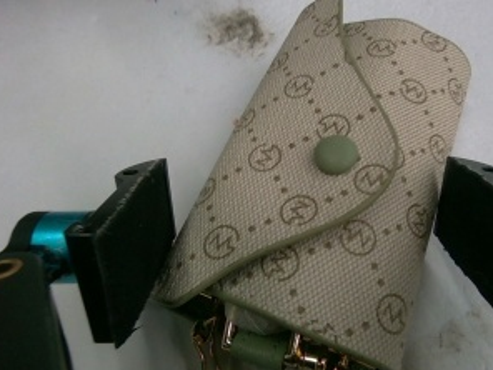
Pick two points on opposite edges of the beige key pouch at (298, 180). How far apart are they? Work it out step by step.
True size ≈ 5.4 cm
Opposite edges: (224, 151), (429, 231)
Size in the image = sqrt((429 - 224)^2 + (231 - 151)^2) = 220 px
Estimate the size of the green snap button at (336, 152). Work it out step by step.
True size ≈ 1.0 cm
Opposite edges: (320, 169), (351, 138)
Size in the image = sqrt((351 - 320)^2 + (169 - 138)^2) = 44 px
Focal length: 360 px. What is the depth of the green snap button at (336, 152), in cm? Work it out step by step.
Depth = focal length * true size / size in the image = 360 * 1.0 / 44 = 8.2 cm
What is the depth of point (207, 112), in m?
0.133
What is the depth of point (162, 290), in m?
0.079
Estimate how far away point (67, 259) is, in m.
0.068
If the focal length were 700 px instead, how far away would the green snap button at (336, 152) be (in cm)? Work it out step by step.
Depth = focal length * true size / size in the image = 700 * 1.0 / 44 = 15.9 cm
